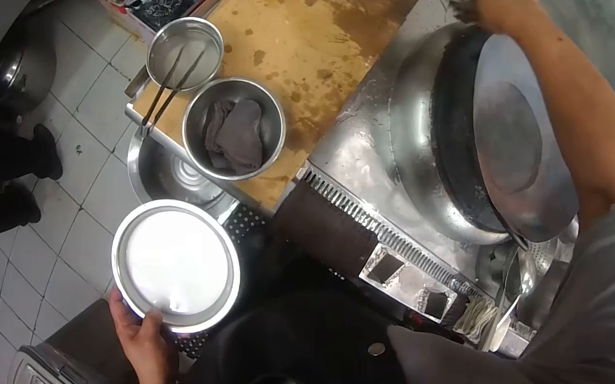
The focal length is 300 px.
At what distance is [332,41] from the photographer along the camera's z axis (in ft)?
1.676

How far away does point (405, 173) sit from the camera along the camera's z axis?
0.591 m

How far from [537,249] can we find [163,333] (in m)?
0.905

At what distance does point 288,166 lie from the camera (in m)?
0.499

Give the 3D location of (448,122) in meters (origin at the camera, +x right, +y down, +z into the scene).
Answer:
(0.262, -0.126, 0.503)

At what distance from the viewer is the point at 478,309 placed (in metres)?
0.566

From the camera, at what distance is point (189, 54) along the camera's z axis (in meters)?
0.436

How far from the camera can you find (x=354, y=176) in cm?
58.5

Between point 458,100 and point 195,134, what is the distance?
464 millimetres

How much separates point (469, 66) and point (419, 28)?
207 mm

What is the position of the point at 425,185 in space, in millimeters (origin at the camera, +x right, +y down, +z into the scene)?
(230, -11, 557)

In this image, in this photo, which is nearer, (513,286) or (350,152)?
(350,152)

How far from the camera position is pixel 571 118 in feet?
0.632

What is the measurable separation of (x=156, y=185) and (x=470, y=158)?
761 mm

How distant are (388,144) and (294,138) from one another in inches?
8.42

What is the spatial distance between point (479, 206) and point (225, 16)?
0.613 metres

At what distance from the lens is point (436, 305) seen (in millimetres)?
573

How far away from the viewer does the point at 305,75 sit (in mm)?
499

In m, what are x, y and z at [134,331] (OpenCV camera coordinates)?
(-0.209, 0.174, 0.292)
